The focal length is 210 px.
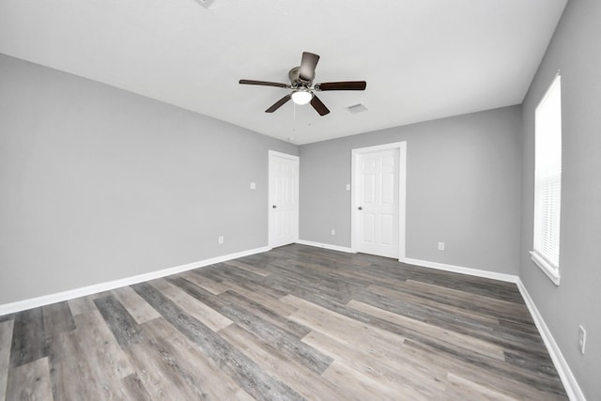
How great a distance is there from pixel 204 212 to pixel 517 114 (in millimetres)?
4815

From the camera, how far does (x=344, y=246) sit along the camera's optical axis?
4.63 meters

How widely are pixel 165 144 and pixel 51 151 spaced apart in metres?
1.12

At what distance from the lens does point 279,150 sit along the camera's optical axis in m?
4.84

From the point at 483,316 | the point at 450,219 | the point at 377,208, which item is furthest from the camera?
the point at 377,208

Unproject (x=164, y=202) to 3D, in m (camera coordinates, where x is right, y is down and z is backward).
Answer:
(-1.96, 0.03, -3.10)

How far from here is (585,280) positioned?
1162 millimetres

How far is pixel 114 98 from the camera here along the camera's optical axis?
2.65 metres

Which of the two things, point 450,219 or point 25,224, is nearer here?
point 25,224

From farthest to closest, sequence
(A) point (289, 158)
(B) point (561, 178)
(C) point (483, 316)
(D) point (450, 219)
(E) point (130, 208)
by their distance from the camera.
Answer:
(A) point (289, 158) > (D) point (450, 219) > (E) point (130, 208) > (C) point (483, 316) > (B) point (561, 178)

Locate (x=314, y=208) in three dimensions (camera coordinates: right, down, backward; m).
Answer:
(0.32, 0.20, -5.09)

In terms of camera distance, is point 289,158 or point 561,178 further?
point 289,158

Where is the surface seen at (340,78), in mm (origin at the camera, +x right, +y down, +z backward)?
(437, -1337, -2352)

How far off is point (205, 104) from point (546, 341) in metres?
4.41

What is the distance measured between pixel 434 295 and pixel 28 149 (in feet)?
15.2

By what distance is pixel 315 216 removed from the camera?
5.05 metres

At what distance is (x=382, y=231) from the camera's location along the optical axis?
4.20m

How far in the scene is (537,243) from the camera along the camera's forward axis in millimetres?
2195

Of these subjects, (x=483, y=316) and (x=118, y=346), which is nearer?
(x=118, y=346)

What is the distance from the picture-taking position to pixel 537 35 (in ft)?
5.61

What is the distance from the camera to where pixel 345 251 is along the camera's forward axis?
4.59m

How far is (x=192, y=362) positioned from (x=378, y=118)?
3812 mm

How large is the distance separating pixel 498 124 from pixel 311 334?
3.74 m
